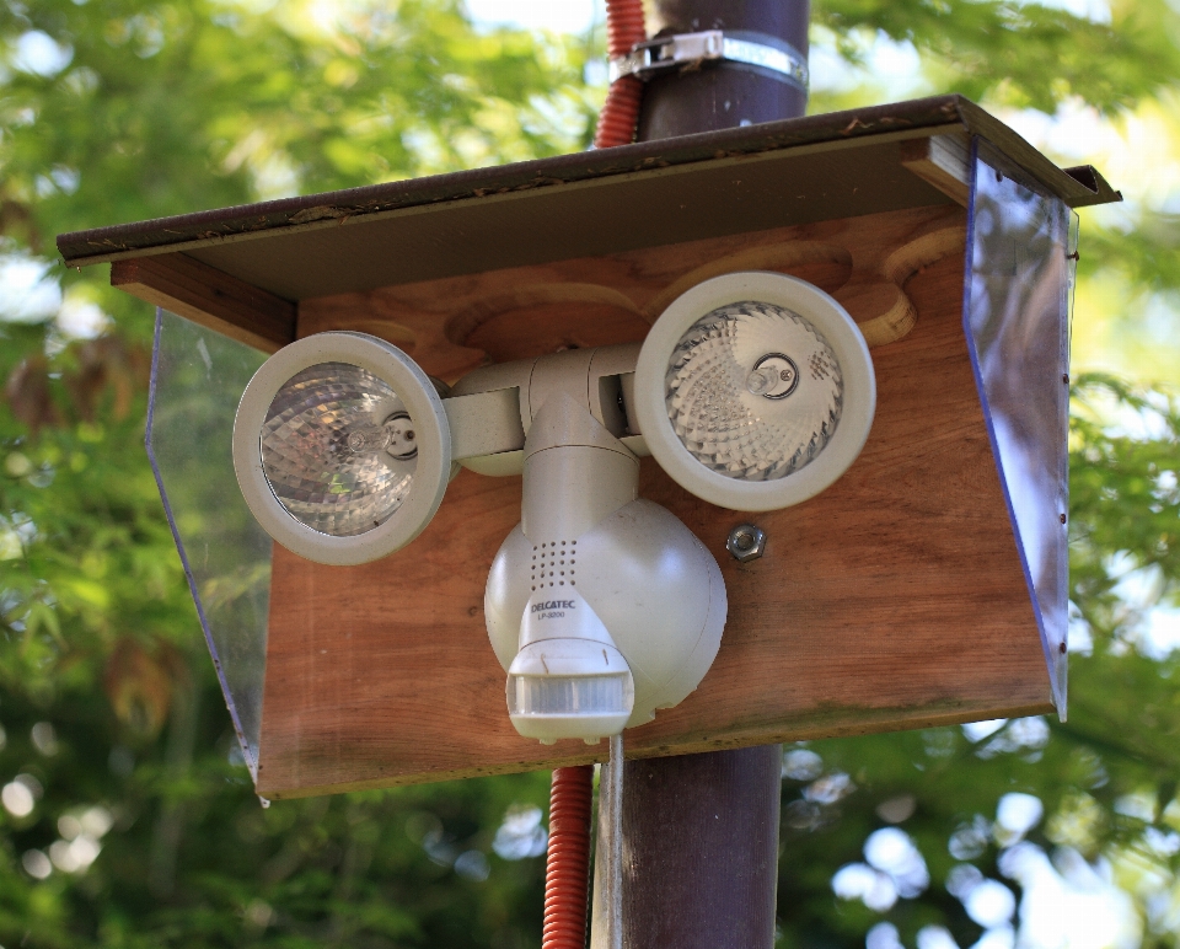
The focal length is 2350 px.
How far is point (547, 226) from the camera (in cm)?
126.6
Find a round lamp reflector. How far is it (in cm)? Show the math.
Position in the image: (754, 390)
Endpoints: (636, 370), (874, 409)
Size in the image = √((874 − 636)² + (409 − 370)²) = 241 px
Real size ≈ 11.7 cm
Distance from the camera = focal length × real size / size in the image = 2350 × 11.7 / 241 = 114.1 cm
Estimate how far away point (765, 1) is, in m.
1.391
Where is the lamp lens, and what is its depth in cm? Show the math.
Position in the image: (754, 391)
Endpoints: (693, 323), (813, 457)
Size in the image = √((813 − 693)² + (457 − 323)²) = 180 px
Real size ≈ 8.8 cm
Distance from the camera = focal length × real size / size in the image = 2350 × 8.8 / 180 = 114.9 cm
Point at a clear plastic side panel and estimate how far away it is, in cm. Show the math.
Position in the image: (1028, 375)
Endpoints: (983, 144), (1062, 714)
Size in the image = √((1062 − 983)² + (714 − 144)²) = 575 px
Real size ≈ 29.0 cm
Distance from the camera = focal length × real size / size in the image = 2350 × 29.0 / 575 = 118.5 cm
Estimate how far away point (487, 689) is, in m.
1.305
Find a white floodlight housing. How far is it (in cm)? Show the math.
Position in the image: (578, 465)
Endpoints: (253, 509), (858, 450)
Size in the image = √((858 − 253)² + (509 − 450)²) = 608 px
Real size ≈ 30.9 cm
Distance from the camera = focal length × real size / size in the image = 2350 × 30.9 / 608 = 119.4 cm
